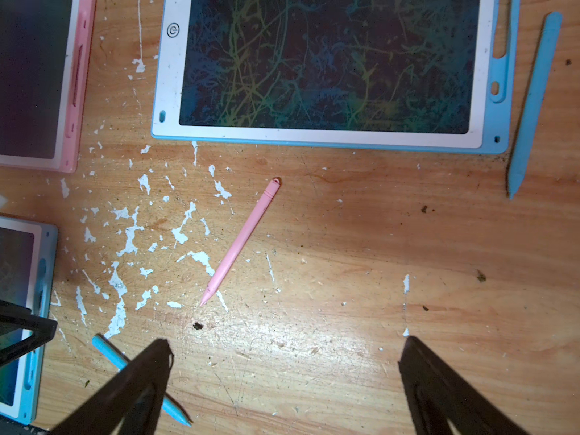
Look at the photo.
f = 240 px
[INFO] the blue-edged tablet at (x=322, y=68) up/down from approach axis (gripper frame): up by 97 mm
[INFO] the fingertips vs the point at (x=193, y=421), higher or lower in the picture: higher
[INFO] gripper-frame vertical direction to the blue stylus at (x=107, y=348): down
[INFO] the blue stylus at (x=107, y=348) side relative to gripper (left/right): left
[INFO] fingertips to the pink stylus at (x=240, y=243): 120 mm
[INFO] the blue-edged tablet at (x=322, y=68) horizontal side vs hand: right
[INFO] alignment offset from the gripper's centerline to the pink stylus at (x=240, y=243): left by 41 mm, then down by 25 mm
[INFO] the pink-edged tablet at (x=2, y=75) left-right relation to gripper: left
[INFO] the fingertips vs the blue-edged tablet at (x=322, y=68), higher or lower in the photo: lower
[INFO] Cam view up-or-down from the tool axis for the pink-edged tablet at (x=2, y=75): up
